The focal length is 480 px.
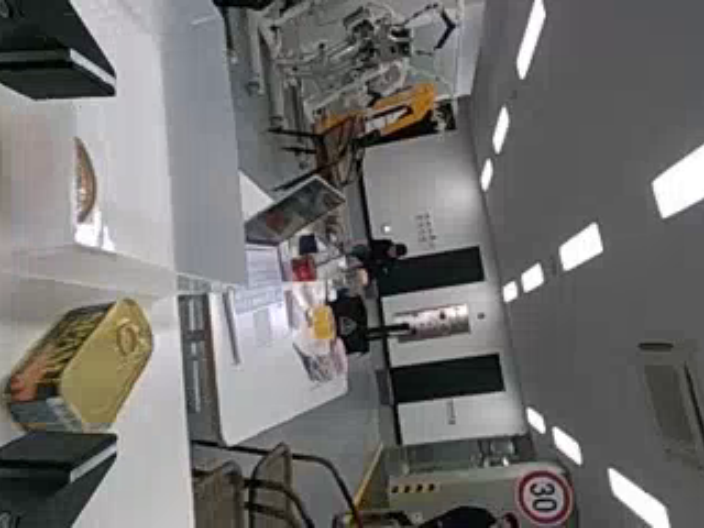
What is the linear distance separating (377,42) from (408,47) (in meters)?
0.265

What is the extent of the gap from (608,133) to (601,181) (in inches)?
15.30

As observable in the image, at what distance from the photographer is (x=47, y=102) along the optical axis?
0.885ft

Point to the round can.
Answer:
[84,183]

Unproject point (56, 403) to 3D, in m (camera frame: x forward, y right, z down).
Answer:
(0.286, -0.181, 0.085)

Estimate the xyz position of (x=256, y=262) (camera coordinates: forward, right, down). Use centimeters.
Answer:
(108.9, -21.9, -0.3)

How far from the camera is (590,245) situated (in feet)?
13.524

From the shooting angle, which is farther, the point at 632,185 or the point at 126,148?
the point at 632,185

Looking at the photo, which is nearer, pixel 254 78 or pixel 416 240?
pixel 254 78

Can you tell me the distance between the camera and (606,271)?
3.910 m

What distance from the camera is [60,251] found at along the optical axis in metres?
0.269

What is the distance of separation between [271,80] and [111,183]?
4085 mm

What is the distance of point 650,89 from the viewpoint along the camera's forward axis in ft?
9.819

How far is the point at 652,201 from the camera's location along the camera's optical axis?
10.278ft

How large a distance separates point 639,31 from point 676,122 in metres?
0.697

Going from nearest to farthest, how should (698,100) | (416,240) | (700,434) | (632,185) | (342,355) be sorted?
1. (342,355)
2. (698,100)
3. (700,434)
4. (632,185)
5. (416,240)

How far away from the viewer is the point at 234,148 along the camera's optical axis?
53.5cm

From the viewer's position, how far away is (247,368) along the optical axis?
95.8cm
